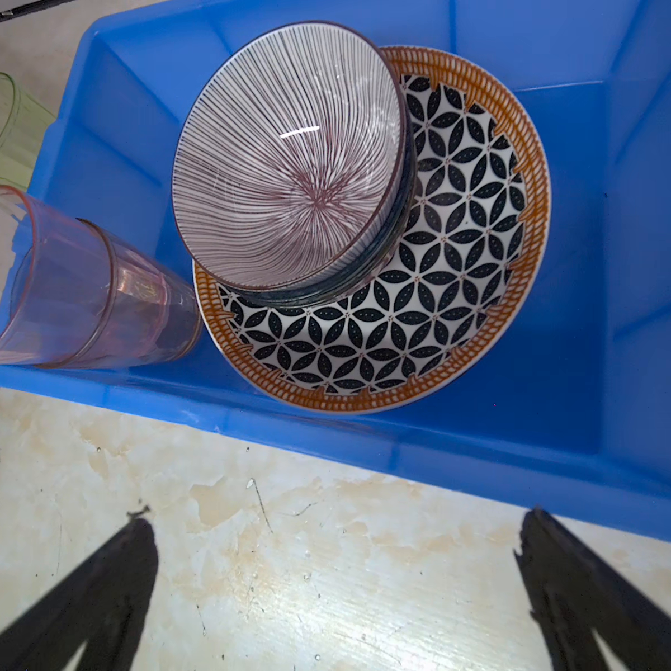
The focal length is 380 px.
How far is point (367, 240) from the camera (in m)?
0.151
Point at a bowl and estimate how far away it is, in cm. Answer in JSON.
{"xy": [294, 166], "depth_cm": 20.6}
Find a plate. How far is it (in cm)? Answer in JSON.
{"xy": [358, 355], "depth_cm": 21.6}
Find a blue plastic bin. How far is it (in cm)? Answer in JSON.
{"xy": [608, 417], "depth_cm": 19.5}
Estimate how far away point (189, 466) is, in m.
0.278
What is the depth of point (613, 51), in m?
0.218
